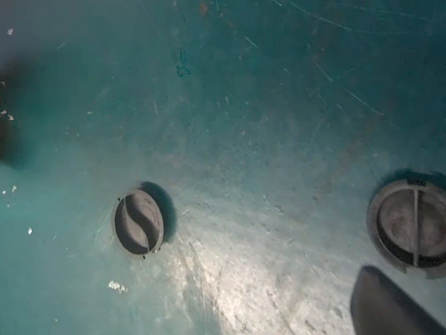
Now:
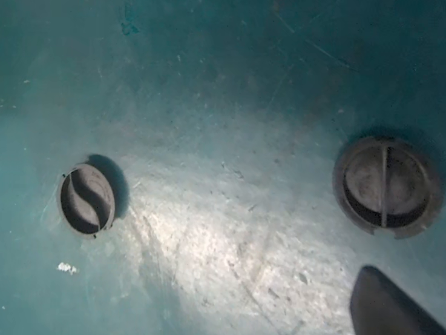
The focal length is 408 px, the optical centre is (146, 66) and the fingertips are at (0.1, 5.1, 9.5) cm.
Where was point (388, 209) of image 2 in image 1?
[420, 250]
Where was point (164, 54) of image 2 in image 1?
[214, 95]
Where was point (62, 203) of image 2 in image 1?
[115, 224]
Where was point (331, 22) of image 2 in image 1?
[366, 74]
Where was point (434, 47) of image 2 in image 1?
out of view
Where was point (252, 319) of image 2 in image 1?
out of view
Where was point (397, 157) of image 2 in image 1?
[428, 201]
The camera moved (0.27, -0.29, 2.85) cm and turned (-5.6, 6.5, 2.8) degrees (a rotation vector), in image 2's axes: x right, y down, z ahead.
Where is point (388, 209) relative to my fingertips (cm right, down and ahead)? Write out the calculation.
In image 1: (420, 250)
Lens distortion: small
Without the rotation = (420, 250) rotated by (5.6, -6.5, -2.8) degrees = (356, 183)
Parallax in x = 356 - 388 = -32 px
Pixels from centre = 356 - 146 = 210 px
Depth = (focal length · move right - pixels from centre · move ahead) / parallax = (408 · 0.27 - 210 · 2.85) / (-32) = (110.16 - 598.5) / (-32) = -488.34 / (-32) = 15.3 cm
Right of the camera ≈ 9.1 cm
Down from the camera ≈ 5.0 cm
From the fingertips = (right, down, depth) - fingertips = (9.1, 5.0, 15.3) - (0.1, 5.1, 9.5) = (9.0, -0.1, 5.8) cm
Would the fingertips close on that exact spot? no
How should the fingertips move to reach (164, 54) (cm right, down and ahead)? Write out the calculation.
In image 1: (214, 95)
Lens distortion: small
Without the rotation = (214, 95) rotated by (5.6, -6.5, -2.8) degrees = (167, 53)
Parallax in x = 167 - 164 = 3 px, too small to triangulate
Estimated depth ≈ 20.0 cm
Right of the camera = (x - centre x) · depth / focal length = (164 - 146) · 20.0 / 408 = 0.9 cm
Down from the camera = (y - centre y) · depth / focal length = (54 - 66) · 20.0 / 408 = -0.6 cm
From the fingertips = (right, down, depth) - fingertips = (0.9, -0.6, 20.0) - (0.1, 5.1, 9.5) = (0.8, -5.7, 10.5) cm
Would the fingertips close on that exact spot? no
